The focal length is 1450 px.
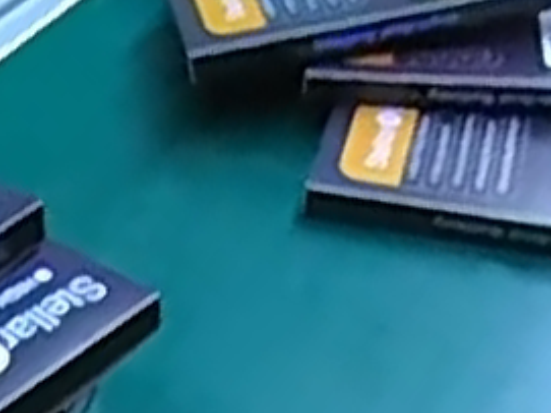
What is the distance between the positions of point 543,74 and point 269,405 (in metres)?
0.168

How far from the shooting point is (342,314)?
446 mm

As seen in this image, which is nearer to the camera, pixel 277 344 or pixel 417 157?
pixel 277 344

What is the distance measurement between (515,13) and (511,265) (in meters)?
0.096

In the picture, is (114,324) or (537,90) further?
(537,90)

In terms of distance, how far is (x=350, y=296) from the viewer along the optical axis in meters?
0.453

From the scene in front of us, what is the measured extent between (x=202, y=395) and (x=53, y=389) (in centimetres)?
9.5

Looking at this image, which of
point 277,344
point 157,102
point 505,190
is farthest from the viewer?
point 157,102

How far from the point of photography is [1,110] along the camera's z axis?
58.4 centimetres

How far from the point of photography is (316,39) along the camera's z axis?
19.77 inches

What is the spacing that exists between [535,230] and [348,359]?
7.9cm

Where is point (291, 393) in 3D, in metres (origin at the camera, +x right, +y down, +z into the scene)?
(0.005, 0.053, 0.415)

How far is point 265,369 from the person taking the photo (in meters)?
0.421

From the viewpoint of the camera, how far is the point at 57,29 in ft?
1.983

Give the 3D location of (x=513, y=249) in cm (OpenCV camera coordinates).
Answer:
(7.4, 1.4, 46.6)

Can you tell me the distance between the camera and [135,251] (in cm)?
47.5

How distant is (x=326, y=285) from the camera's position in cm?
45.6

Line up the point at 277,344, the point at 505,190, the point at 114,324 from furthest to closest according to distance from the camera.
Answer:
the point at 505,190
the point at 277,344
the point at 114,324

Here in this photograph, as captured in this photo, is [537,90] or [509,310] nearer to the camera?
[509,310]

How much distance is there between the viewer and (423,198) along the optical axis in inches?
18.63

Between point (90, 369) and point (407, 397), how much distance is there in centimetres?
12.0

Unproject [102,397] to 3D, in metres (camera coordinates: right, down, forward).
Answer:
(-0.048, 0.054, 0.405)

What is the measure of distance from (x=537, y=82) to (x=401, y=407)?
14.6cm
